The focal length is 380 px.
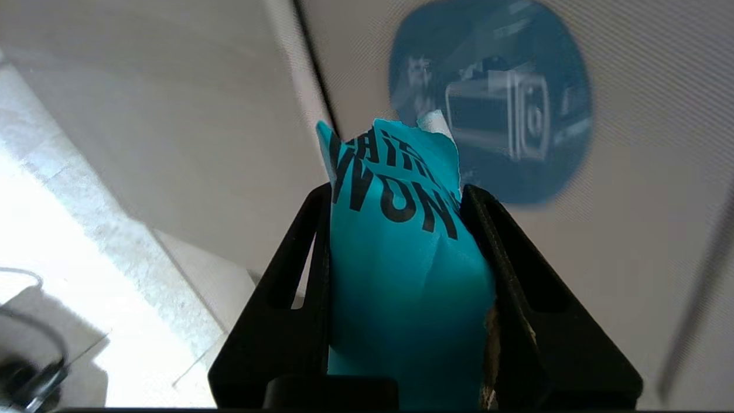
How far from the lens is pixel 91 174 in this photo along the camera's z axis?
24.06 inches

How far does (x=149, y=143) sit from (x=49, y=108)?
0.272m

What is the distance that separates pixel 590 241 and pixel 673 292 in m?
0.037

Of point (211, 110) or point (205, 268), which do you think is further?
point (205, 268)

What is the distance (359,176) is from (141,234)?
2.397 feet

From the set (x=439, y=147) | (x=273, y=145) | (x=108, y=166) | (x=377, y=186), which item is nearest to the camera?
(x=377, y=186)

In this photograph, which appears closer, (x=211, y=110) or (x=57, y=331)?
(x=211, y=110)

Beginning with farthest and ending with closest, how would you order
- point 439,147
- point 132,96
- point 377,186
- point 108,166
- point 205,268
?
point 205,268 → point 108,166 → point 132,96 → point 439,147 → point 377,186

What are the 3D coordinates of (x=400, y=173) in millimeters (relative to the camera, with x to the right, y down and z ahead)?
(8, -8, 91)

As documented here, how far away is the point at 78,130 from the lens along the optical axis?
0.519 meters

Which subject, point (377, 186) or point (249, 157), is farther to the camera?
point (249, 157)

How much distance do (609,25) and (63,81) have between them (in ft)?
1.777

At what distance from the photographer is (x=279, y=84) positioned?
223mm

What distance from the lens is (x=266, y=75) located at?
22.6 centimetres

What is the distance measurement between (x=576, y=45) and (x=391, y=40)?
0.260ft

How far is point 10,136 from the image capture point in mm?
528

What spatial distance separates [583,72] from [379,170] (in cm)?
9.1

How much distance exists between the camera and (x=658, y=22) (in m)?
0.110

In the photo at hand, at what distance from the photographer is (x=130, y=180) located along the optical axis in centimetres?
51.4

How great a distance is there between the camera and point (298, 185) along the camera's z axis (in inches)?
10.92

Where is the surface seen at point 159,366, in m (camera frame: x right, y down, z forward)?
(-0.424, 0.326, 0.761)

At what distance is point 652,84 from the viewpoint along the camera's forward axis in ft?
0.392

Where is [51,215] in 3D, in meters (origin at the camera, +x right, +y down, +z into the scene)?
(-0.486, 0.014, 0.578)
